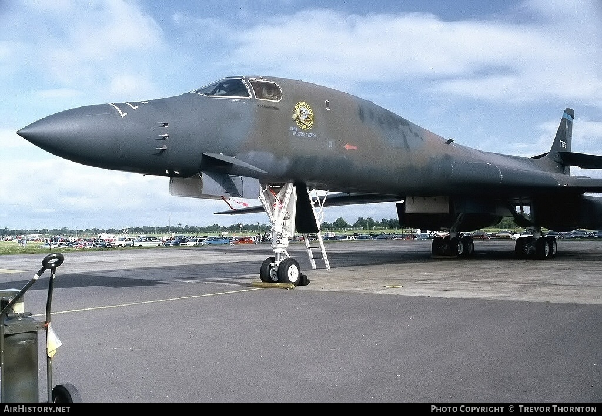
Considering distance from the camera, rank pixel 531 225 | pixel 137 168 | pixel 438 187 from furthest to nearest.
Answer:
pixel 531 225
pixel 438 187
pixel 137 168

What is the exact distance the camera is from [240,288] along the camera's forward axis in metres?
10.8

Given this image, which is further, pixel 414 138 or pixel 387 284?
pixel 414 138

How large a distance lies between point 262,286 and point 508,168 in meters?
10.0

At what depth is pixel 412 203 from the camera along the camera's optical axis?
17.6 meters

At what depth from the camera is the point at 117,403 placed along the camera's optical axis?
3.58 meters

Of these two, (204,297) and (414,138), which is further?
(414,138)

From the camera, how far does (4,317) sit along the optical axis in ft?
9.46

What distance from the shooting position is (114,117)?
8250 millimetres

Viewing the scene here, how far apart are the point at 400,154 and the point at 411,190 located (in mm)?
1563

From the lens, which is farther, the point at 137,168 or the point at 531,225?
the point at 531,225

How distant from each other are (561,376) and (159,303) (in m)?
6.34

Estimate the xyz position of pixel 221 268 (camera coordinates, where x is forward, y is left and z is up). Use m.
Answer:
(17.14, 2.52, -1.91)

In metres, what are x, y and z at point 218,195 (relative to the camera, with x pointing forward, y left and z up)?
(9.99, 1.52, 0.22)

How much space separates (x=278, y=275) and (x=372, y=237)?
185 feet

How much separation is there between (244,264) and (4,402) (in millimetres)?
16184

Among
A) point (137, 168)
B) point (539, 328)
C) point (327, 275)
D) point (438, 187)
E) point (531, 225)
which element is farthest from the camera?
point (531, 225)

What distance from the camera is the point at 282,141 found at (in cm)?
1064

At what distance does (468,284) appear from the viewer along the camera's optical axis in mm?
10648

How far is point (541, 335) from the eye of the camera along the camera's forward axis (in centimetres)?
565

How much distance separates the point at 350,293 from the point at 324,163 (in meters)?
3.15

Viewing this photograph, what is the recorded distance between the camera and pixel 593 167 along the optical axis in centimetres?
2078

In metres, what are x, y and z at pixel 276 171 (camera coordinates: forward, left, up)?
(10.75, 0.48, 0.73)
